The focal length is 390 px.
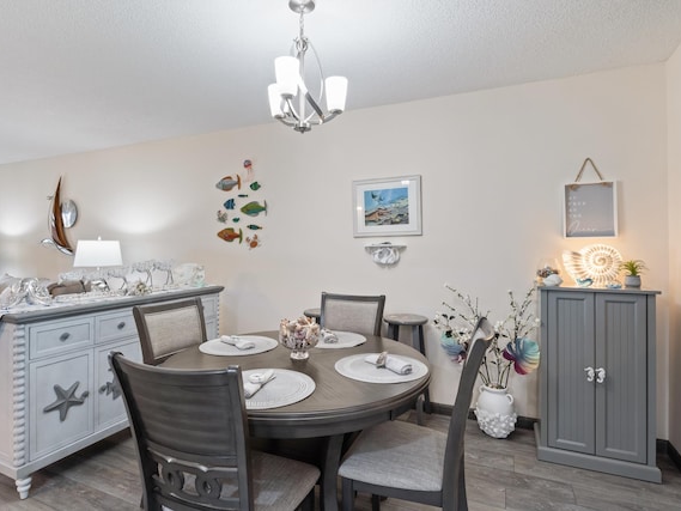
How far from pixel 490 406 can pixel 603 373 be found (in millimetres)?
710

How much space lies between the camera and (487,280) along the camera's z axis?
9.59ft

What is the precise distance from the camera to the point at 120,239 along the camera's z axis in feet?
14.7

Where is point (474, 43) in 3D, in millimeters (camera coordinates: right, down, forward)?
(755, -1195, 2236)

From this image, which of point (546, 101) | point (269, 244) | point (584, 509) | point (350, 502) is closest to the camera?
point (350, 502)

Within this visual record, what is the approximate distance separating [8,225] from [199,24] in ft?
16.9

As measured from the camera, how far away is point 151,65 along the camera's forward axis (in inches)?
95.9

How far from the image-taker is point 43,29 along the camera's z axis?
2.02 meters

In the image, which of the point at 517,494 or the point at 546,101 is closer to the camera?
the point at 517,494

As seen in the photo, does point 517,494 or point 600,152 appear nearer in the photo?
point 517,494

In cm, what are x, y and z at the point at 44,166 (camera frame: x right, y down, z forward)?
(-382, -114, 502)

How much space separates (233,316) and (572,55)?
3.36 metres

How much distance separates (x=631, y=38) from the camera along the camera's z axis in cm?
221

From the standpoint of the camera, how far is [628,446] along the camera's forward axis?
224 centimetres

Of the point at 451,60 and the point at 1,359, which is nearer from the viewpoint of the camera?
the point at 1,359

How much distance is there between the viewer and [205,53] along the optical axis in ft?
7.50

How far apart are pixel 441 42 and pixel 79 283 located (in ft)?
12.7

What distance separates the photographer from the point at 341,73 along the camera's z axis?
2.61m

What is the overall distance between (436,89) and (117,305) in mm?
2644

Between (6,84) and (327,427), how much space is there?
3.21m

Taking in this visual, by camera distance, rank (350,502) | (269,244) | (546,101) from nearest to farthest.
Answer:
(350,502) → (546,101) → (269,244)

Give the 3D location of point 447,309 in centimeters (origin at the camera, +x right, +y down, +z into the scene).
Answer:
(81, 41, 303)

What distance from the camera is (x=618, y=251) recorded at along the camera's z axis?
8.46ft
